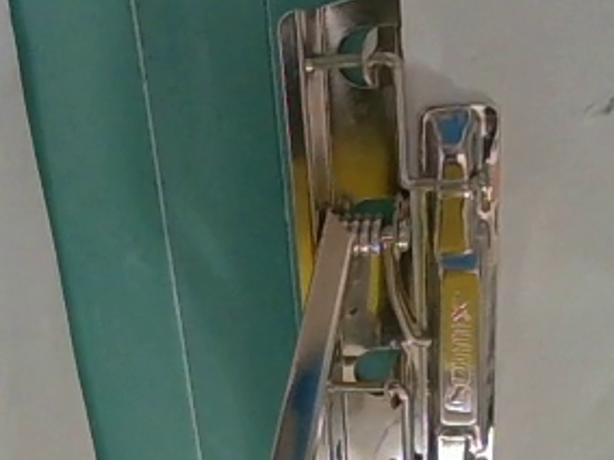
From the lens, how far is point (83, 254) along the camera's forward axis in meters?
0.138

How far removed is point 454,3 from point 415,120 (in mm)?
16

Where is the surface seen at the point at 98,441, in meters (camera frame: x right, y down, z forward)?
(-0.037, 0.038, 0.148)

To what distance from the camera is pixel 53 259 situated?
5.44 inches

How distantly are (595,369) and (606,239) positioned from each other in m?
0.021

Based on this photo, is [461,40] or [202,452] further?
[202,452]

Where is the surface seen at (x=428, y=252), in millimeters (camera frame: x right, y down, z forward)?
(17, 3, 124)

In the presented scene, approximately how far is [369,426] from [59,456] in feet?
0.186

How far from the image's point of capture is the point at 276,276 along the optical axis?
0.135 meters

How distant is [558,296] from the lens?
0.429ft

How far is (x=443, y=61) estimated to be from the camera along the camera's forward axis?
0.123 m

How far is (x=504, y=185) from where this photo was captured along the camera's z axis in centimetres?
12.7

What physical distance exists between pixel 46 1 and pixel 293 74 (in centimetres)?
3.9

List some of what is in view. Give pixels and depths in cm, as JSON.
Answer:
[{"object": "chrome clip lever", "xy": [302, 417], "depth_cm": 10.8}, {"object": "flat teal card folder", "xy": [159, 218], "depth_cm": 13.4}]

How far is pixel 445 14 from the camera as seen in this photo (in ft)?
0.397

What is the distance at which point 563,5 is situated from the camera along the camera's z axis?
11.9 cm

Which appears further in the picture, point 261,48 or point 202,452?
point 202,452
